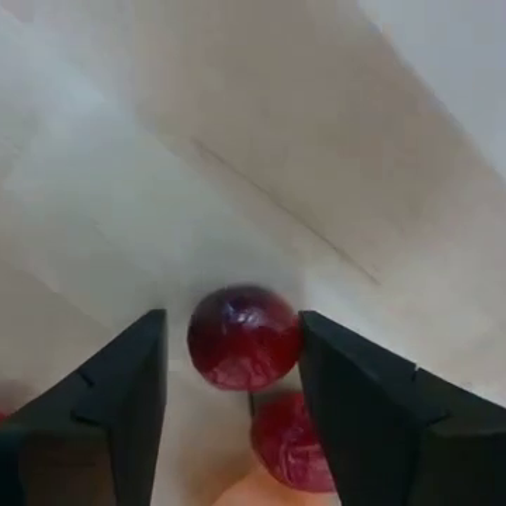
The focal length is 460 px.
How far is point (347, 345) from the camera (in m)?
0.09
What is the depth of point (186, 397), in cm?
12.3
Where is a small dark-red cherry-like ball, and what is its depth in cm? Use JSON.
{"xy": [245, 336], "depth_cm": 9.6}
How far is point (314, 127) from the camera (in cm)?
9.6
